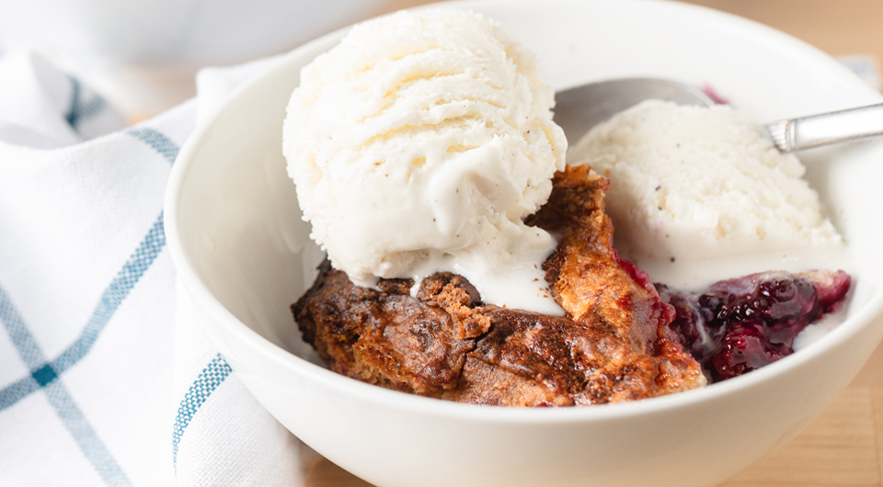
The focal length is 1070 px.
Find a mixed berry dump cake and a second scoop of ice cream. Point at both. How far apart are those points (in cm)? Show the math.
Mixed berry dump cake: pixel (567, 345), depth ≈ 19.8 cm
Second scoop of ice cream: pixel (427, 150), depth ≈ 20.8 cm
Difference in the image plane ≈ 4.5 cm
Depth difference = 20.8 - 19.8 = 1.0 cm
Distance = √(difference in the image plane² + depth difference²) = √(4.5² + 1.0²) = 4.6 cm
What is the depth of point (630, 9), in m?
0.282
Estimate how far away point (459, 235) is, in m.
0.210
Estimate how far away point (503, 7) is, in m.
0.283
